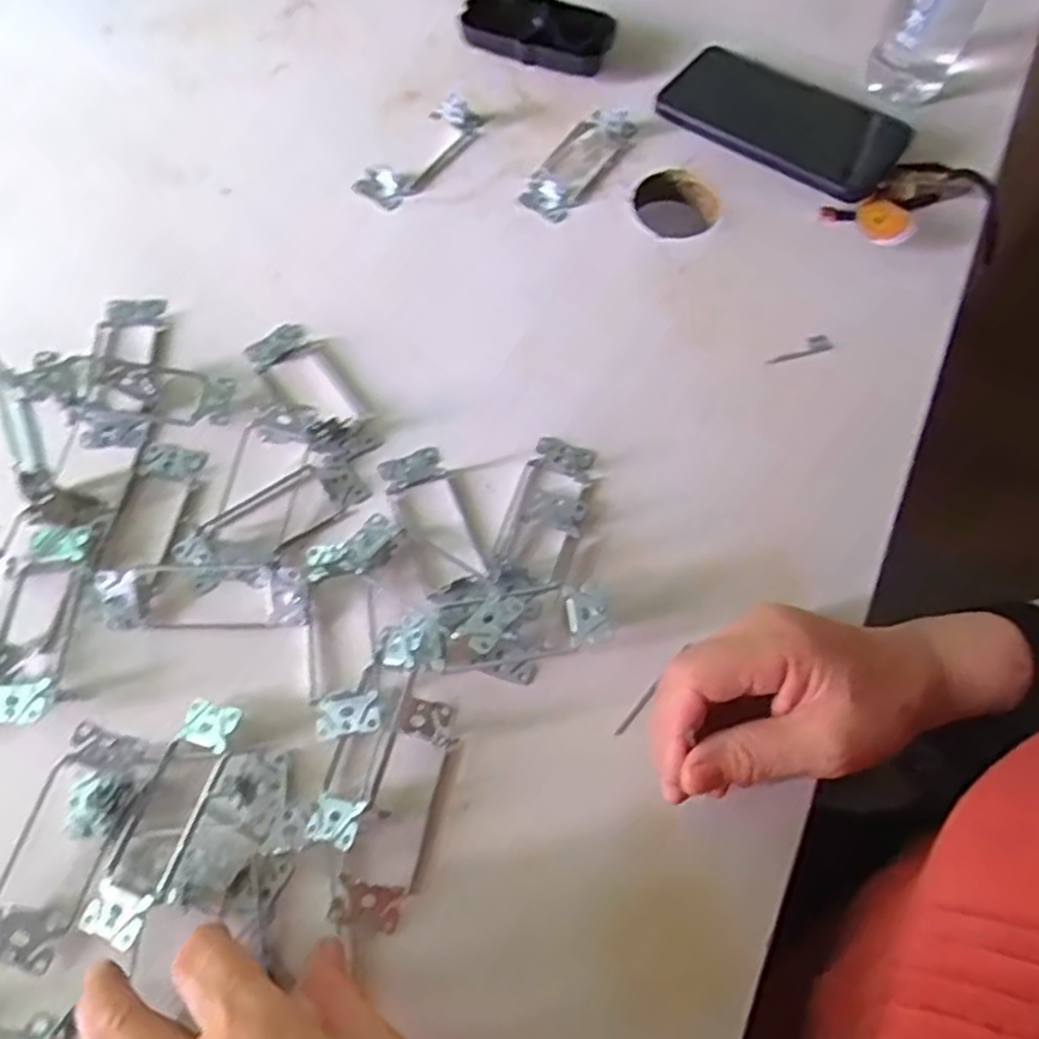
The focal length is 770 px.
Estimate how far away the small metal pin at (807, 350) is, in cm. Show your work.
Edge pixels: (765, 363), (833, 344)
Physical span: about 4.3 cm
Span in the image = sqrt((833 - 765)^2 + (363 - 344)^2) = 71 px
Distance from the camera = focal length * physical span / span in the image = 770 * 4.3 / 71 = 46.6 cm
